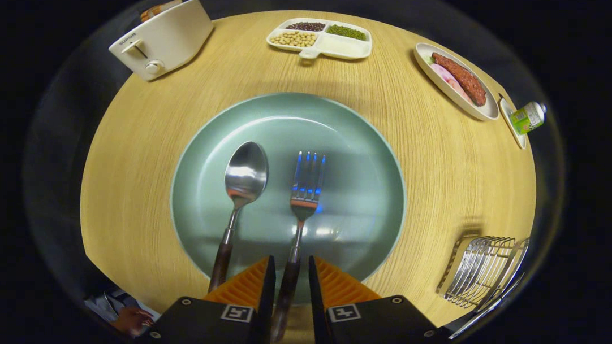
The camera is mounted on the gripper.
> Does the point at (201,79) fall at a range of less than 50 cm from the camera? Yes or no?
Yes
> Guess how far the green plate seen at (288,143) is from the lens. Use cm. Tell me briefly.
Approximately 17.8 cm.
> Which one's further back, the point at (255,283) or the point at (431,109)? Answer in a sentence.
The point at (431,109) is the farther one.
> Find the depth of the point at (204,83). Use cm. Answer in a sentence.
That's 21.2 cm.
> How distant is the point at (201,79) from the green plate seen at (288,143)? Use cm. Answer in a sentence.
The distance is about 19.3 cm.
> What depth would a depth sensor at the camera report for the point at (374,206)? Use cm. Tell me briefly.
16.1 cm from the camera.
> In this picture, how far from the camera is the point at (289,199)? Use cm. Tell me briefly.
About 16.8 cm.
